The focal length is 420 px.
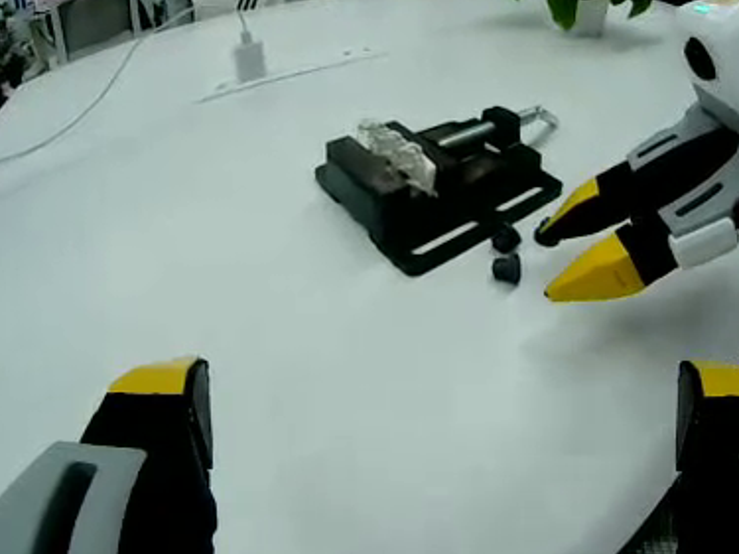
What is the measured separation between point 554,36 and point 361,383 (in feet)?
2.476

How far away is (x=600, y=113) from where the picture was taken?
1.300 ft

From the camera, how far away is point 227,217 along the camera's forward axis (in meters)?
0.301

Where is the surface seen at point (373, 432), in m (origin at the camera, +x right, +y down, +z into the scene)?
(0.000, 0.073, 0.186)

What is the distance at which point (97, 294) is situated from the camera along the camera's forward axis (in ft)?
0.825

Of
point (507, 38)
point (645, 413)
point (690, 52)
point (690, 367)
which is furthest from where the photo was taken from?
point (507, 38)

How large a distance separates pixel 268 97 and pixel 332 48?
20.2cm

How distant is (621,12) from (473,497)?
131.5 centimetres

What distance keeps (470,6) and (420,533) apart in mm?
1039

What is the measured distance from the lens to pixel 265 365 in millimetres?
215

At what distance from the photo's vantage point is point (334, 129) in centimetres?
39.0

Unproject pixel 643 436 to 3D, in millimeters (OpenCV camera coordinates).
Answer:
(126, 86, 162)

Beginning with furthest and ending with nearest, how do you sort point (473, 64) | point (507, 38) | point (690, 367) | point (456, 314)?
point (507, 38) > point (473, 64) > point (456, 314) > point (690, 367)

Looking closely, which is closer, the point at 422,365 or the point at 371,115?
the point at 422,365

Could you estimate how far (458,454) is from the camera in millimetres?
175

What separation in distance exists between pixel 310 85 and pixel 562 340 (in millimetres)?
422

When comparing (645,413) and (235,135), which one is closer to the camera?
(645,413)

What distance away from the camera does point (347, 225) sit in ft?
0.942

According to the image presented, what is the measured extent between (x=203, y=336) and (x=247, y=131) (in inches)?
9.95

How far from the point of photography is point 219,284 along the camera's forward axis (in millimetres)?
255

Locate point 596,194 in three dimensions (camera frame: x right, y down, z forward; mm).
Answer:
(124, -42, 202)

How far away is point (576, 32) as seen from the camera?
642 mm

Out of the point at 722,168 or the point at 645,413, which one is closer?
the point at 722,168
